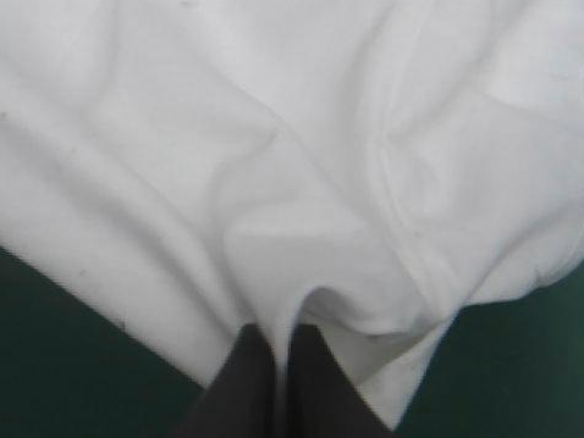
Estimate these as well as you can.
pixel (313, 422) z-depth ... 8 centimetres
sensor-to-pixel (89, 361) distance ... 23 centimetres
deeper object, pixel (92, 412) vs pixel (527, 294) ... pixel (92, 412)
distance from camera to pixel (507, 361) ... 19 centimetres
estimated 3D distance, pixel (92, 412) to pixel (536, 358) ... 16 centimetres
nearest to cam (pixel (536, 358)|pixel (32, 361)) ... pixel (536, 358)
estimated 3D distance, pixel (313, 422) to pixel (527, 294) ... 12 centimetres
